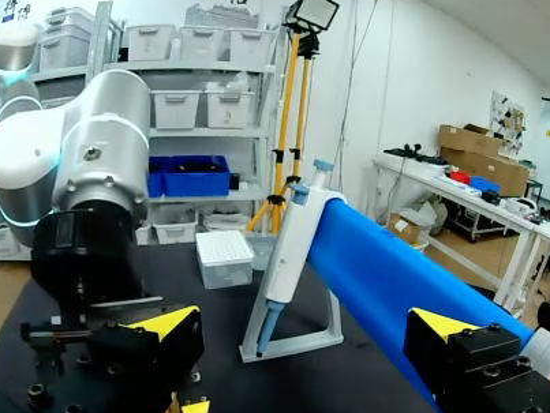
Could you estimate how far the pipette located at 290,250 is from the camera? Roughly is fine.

About 1 foot.

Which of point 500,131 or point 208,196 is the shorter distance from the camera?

Point 208,196.

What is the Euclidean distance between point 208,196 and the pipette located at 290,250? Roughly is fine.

About 5 feet.

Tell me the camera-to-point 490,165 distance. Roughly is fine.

About 8 feet.

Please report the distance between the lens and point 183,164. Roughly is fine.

About 7 feet.

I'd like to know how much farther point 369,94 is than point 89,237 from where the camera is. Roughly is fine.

About 8 feet.

